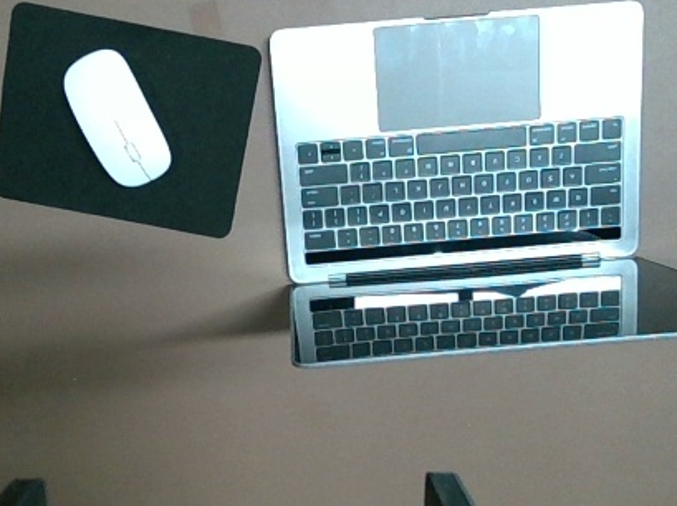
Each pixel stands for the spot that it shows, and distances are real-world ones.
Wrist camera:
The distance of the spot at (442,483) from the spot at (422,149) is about seventeen inches.
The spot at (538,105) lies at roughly twenty-one inches from the camera.
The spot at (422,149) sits twenty-one inches from the camera.
